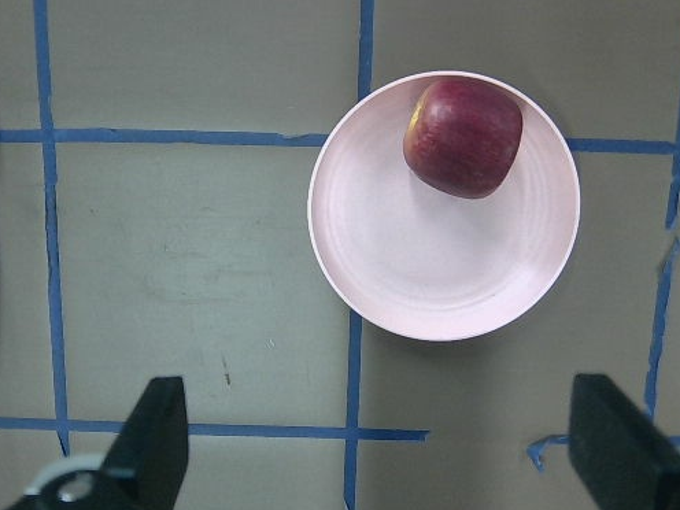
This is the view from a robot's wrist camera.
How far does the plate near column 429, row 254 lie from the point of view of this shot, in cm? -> Estimated at 49.4 cm.
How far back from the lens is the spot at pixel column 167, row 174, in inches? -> 19.3 in or so.
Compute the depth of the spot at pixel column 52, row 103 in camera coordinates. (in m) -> The spot at pixel column 52, row 103 sits about 0.478 m away.
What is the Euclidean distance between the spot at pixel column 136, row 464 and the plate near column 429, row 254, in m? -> Roughly 0.398 m in a straight line.
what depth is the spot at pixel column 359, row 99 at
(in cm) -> It's roughly 47.8 cm from the lens.
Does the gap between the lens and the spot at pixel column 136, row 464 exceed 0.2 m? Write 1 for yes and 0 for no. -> 0
